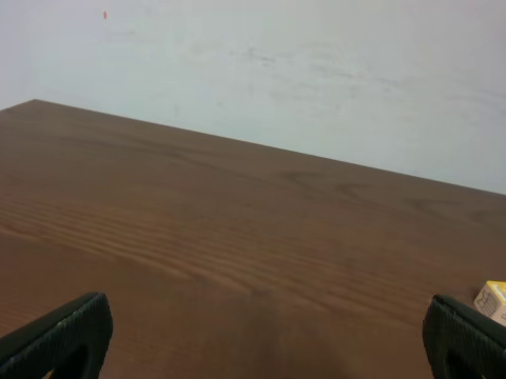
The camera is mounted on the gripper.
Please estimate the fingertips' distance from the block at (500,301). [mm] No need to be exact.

320 mm

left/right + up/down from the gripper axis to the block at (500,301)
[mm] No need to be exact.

220 mm right, 161 mm down

